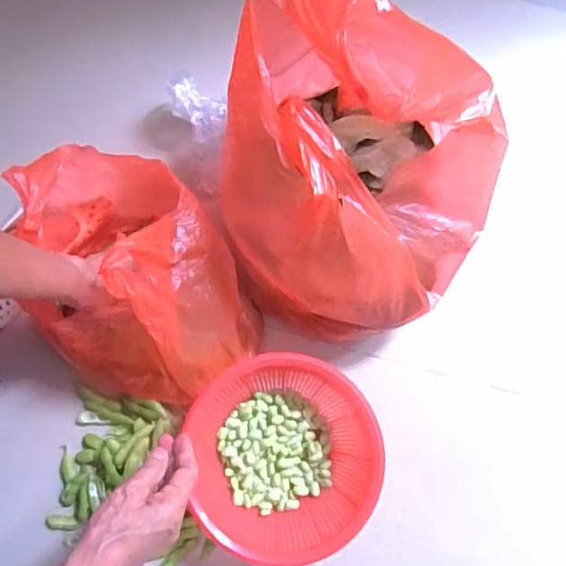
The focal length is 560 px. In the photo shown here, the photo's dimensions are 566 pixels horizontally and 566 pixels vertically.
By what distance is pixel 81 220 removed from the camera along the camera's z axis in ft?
2.036

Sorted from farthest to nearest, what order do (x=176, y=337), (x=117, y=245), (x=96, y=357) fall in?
(x=96, y=357) > (x=176, y=337) > (x=117, y=245)

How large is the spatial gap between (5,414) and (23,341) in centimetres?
8.5

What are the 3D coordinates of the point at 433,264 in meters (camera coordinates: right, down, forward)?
(0.152, -0.019, 0.577)

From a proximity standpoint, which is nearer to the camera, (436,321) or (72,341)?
(72,341)

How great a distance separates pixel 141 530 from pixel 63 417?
0.260 metres

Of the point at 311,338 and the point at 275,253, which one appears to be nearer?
the point at 275,253

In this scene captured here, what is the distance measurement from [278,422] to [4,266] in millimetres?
326

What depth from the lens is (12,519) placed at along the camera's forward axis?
23.35 inches

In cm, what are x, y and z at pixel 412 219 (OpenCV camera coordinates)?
(12.9, -6.3, 56.6)

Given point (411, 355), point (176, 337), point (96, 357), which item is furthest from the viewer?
point (411, 355)

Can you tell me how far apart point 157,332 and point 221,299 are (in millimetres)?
91

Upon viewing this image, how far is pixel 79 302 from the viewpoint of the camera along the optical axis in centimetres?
51.6

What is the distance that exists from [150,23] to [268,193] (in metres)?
0.567

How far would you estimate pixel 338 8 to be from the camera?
1.423ft

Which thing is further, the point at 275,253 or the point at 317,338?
the point at 317,338

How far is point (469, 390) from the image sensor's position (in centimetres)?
64.2

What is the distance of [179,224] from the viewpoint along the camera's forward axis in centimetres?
53.0

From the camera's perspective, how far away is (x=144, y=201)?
0.642 meters

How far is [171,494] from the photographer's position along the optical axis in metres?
0.433

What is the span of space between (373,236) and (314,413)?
211 mm

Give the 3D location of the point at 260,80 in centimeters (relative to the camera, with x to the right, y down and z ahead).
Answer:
(-1.9, -16.9, 46.9)

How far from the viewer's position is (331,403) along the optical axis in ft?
2.021
